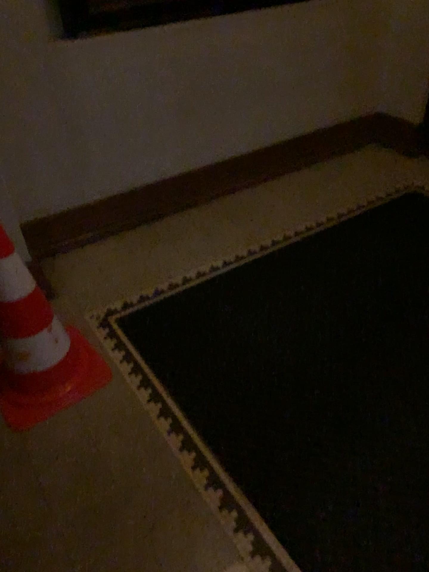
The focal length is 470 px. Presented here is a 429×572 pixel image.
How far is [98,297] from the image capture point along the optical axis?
87.0 inches

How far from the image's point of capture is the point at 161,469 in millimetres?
1526

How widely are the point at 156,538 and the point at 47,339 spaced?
0.74m

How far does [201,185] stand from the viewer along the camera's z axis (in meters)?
2.84

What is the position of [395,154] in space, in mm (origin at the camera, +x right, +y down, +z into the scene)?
(1273, -879, 3307)

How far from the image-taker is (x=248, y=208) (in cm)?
282

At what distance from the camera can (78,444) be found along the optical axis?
5.27ft

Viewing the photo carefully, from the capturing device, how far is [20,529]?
4.52 feet

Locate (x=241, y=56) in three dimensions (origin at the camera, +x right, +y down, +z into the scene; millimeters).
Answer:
(150, -1213, 2559)

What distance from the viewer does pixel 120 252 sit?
251 cm

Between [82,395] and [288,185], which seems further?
[288,185]

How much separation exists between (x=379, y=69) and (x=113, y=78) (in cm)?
191

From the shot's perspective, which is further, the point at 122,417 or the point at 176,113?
the point at 176,113

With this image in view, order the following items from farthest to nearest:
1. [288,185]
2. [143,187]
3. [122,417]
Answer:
[288,185] > [143,187] > [122,417]

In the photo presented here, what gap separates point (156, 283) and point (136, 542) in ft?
3.92

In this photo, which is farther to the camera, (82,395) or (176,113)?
(176,113)

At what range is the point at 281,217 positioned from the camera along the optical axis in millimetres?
2738

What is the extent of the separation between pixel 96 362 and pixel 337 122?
2352 mm

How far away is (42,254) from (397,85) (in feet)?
8.27

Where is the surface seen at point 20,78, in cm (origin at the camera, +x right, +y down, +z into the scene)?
(-83, -86, 202)

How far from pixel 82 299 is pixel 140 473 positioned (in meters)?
0.94

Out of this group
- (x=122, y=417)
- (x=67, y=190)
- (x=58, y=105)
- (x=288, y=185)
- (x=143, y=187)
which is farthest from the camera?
(x=288, y=185)

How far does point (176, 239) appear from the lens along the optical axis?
2.60 meters
